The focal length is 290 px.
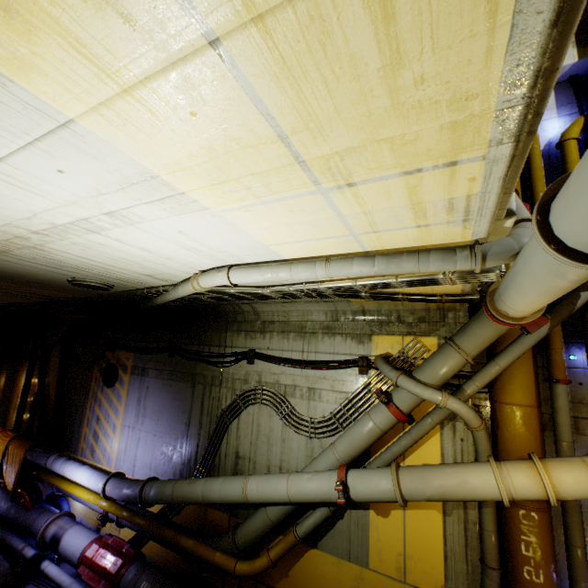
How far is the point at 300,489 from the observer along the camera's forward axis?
211 inches

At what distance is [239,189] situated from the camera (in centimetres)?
229

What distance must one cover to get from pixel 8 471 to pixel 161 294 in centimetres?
955

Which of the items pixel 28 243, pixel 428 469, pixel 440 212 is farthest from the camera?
pixel 428 469

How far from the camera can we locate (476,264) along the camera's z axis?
282cm

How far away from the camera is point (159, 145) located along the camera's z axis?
1841 millimetres

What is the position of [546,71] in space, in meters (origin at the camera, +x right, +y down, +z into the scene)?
(1.14, -1.00, 1.33)

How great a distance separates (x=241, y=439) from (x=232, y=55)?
792cm

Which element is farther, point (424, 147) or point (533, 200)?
point (533, 200)

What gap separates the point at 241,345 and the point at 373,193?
661 centimetres

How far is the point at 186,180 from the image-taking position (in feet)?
7.25

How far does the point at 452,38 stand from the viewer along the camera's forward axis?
3.69ft

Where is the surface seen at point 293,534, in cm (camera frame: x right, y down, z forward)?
(-1, 467, 571)

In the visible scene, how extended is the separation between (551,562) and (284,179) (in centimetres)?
678

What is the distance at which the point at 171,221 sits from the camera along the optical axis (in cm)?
296

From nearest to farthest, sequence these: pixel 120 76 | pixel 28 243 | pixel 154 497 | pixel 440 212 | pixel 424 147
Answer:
pixel 120 76, pixel 424 147, pixel 440 212, pixel 28 243, pixel 154 497

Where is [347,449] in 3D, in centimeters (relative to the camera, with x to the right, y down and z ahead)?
(102, 297, 560)

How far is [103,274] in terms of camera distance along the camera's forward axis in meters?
5.50

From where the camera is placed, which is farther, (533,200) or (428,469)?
(533,200)

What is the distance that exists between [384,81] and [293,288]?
12.7ft

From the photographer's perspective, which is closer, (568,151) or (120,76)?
(120,76)

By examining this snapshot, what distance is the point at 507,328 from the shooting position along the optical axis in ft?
15.1

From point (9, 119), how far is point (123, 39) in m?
1.07
